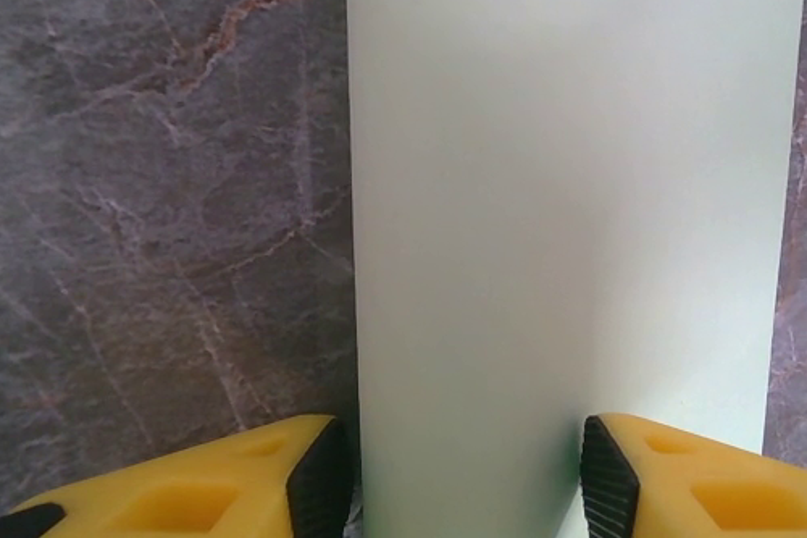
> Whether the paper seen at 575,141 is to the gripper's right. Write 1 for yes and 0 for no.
1
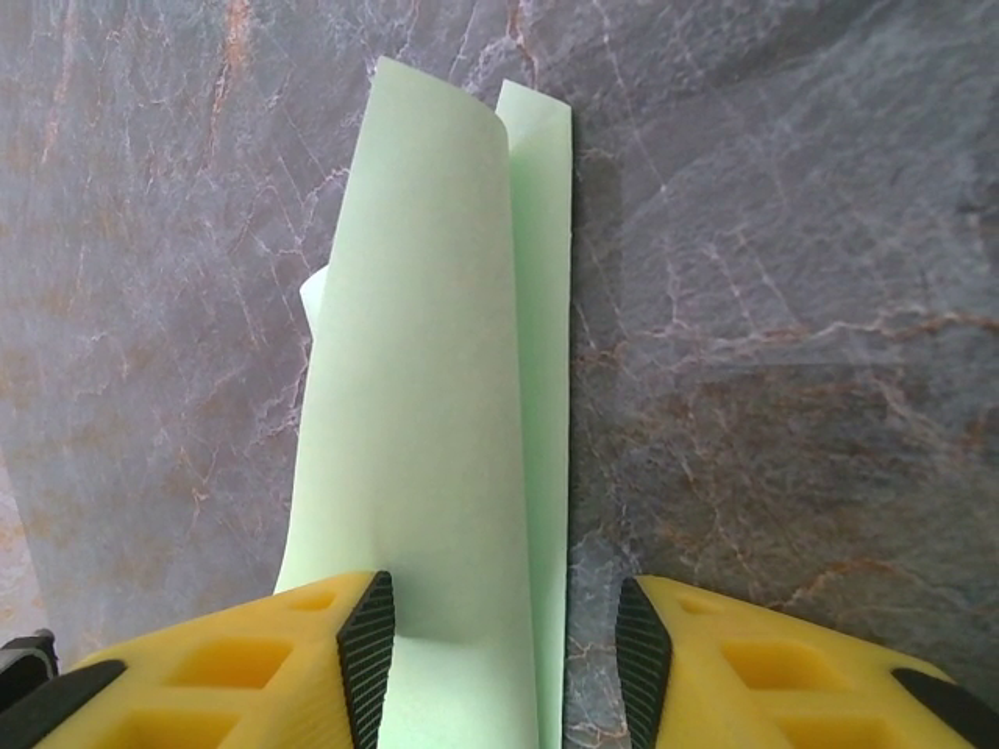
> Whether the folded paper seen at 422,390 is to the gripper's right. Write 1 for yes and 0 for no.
0
